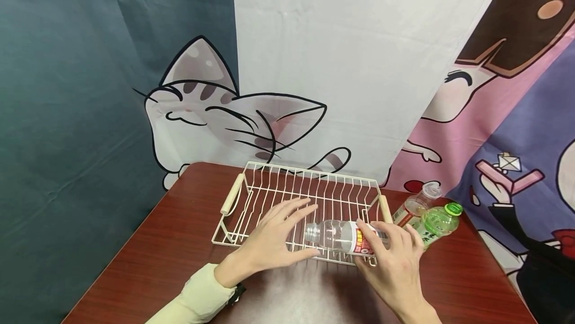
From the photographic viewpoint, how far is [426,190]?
534mm

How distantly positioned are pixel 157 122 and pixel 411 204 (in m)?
0.786

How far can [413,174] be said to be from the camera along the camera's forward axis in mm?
727

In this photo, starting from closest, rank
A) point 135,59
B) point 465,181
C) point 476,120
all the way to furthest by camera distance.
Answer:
point 135,59 → point 476,120 → point 465,181

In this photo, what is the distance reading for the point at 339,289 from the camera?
496 millimetres

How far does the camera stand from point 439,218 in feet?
1.741

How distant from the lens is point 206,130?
0.706 meters

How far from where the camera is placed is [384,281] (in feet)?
1.122

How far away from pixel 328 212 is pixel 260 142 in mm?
335

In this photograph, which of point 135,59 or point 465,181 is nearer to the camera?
point 135,59

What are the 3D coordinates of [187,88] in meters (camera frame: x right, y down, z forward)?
(-0.292, -0.236, 0.602)

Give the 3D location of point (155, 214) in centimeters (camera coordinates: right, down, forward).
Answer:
(-38.2, 16.7, 60.2)

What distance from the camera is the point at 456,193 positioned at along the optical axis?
28.93 inches

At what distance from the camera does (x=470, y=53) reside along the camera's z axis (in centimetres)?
55.1

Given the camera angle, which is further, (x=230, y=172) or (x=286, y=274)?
(x=230, y=172)

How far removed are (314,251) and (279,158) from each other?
43.0 centimetres

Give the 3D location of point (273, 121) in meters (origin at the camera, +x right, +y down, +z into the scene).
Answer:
(-0.047, -0.137, 0.640)

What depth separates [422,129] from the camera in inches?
23.65

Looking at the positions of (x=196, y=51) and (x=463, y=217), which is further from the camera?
(x=463, y=217)

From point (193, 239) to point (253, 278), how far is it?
192 millimetres

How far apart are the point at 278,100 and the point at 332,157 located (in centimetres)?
27.5

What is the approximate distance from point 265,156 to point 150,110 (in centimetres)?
36.9

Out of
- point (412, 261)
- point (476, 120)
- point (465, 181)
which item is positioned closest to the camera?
point (412, 261)
